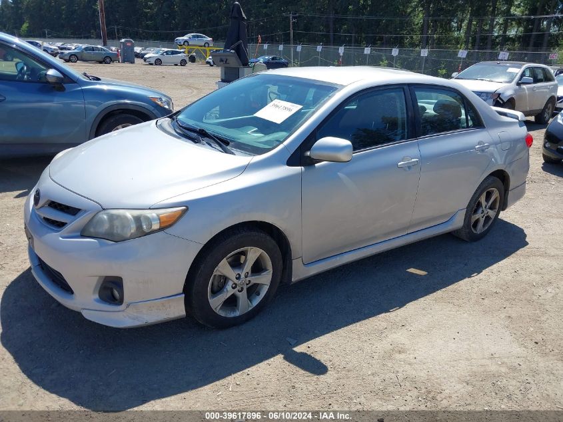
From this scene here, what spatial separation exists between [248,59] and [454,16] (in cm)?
5258

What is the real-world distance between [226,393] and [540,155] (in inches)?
355

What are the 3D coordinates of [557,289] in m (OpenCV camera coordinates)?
(2.44, 0.69, 4.20)

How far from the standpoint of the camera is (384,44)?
204 feet

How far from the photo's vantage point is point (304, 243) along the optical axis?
3439 millimetres

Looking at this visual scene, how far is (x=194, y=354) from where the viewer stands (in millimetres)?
3037

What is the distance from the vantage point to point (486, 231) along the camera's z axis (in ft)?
16.6

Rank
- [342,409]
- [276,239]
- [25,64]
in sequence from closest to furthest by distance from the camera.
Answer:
[342,409] < [276,239] < [25,64]

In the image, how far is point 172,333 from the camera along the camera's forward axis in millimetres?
3242

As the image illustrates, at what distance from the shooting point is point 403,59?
104 feet

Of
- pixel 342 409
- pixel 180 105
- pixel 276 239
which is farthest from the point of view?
pixel 180 105

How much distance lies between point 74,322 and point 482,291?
325 centimetres

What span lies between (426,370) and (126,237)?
6.67 feet

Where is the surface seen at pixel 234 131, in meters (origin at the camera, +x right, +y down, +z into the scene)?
(-0.37, -0.62, 3.70)

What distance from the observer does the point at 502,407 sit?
277 centimetres

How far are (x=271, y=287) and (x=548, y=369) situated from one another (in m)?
1.90

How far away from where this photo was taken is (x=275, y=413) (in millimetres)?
2611

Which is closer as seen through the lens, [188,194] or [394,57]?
[188,194]

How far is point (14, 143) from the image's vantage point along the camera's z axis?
5.91m

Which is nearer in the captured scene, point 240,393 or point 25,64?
point 240,393

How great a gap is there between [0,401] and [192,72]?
1276 inches

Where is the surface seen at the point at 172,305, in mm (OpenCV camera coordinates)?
(-673, 583, 2928)

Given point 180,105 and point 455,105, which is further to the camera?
point 180,105
